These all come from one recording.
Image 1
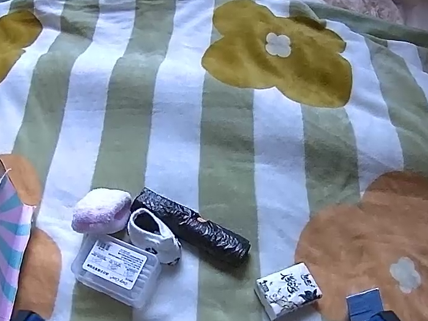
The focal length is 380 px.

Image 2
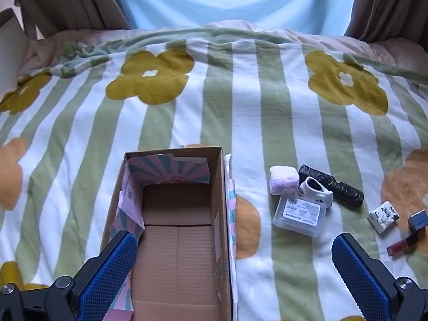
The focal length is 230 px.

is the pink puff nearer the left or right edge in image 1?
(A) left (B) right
A
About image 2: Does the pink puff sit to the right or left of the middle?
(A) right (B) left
A
